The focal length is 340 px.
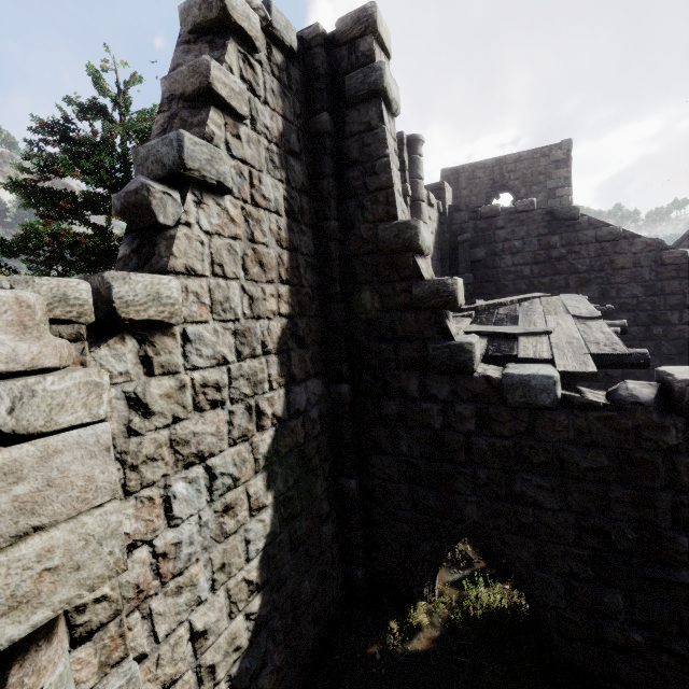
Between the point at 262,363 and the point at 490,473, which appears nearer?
the point at 262,363

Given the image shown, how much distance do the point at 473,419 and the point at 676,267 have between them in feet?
35.4

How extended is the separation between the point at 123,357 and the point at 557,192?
19770mm

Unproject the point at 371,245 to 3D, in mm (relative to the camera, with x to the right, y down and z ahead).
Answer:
(444, -1592, 5566)

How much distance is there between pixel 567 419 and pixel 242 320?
14.3 feet

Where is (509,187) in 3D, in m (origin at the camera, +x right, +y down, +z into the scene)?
(8.33, -7.89, 17.36)

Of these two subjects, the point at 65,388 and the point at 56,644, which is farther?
the point at 56,644

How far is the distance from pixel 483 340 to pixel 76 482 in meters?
6.31

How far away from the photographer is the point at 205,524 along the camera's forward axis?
11.5ft

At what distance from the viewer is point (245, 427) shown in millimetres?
4070

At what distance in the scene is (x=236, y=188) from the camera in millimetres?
4051

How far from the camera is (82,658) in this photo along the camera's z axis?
2.28 meters

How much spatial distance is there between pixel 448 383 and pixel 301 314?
7.99 feet

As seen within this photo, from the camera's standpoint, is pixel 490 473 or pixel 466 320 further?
pixel 466 320

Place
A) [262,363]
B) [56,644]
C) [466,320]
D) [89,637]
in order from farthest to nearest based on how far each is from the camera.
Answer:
[466,320] > [262,363] > [89,637] > [56,644]

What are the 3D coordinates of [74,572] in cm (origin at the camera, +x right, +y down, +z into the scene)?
(-142, 120, 181)

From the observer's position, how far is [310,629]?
5.12 meters

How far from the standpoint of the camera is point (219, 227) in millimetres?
3799

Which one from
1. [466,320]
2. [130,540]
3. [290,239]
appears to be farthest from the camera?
[466,320]

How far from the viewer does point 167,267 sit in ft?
10.6

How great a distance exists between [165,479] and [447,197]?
547 inches

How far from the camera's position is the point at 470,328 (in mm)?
7219

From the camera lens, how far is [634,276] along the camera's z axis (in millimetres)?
11242
